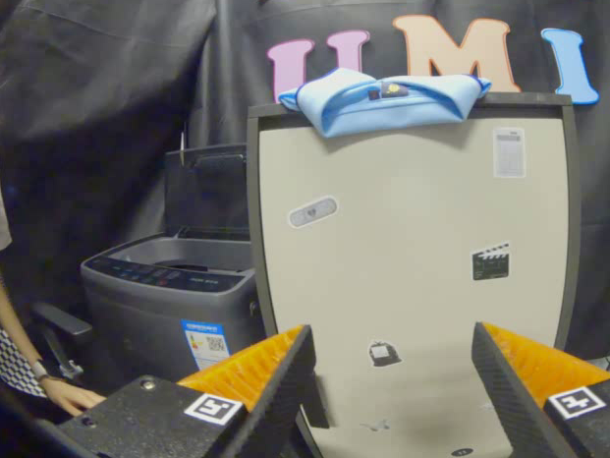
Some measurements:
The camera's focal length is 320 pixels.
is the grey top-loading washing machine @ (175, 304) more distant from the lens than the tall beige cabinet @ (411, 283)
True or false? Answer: true
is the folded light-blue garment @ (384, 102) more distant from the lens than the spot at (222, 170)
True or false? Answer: false
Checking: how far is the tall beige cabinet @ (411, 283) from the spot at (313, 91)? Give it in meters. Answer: 0.238 meters
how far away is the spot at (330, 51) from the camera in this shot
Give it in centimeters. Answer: 74.8 centimeters
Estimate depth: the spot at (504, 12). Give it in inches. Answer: 22.6 inches
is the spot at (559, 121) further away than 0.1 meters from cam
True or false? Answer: true
